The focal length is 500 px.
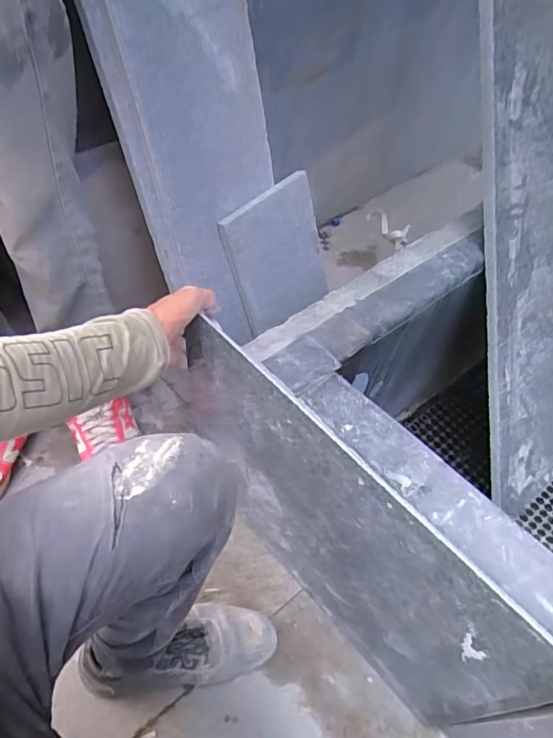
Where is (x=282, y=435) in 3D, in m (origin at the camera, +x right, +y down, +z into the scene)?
(0.006, 0.086, 0.595)

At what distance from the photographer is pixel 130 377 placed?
0.558 m

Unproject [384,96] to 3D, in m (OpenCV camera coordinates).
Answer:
(0.231, -0.578, 1.251)

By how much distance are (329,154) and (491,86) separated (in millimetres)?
508

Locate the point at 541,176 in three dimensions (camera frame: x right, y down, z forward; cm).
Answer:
(42.3, -29.3, 90.3)

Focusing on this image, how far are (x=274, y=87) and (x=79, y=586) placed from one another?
0.926m

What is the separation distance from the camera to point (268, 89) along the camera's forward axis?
0.984 m

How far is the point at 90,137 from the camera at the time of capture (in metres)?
0.822

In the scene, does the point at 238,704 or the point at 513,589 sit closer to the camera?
the point at 513,589

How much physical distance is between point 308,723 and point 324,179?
1.149 meters

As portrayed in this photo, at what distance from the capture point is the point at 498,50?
0.766m

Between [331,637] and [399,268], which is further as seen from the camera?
[399,268]

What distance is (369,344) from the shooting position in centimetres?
73.8

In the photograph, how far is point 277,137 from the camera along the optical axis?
3.542ft

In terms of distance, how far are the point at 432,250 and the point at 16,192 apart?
2.008 ft

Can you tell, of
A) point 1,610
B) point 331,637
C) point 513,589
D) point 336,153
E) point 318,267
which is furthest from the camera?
point 336,153

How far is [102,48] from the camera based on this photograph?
0.628 metres

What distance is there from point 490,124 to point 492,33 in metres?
0.101

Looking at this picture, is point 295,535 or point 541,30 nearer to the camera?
point 295,535

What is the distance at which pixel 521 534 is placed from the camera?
1.819 feet

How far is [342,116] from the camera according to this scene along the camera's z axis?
3.916ft

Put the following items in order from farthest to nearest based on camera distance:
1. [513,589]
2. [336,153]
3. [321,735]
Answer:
[336,153] > [321,735] > [513,589]

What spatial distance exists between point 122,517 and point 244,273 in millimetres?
539
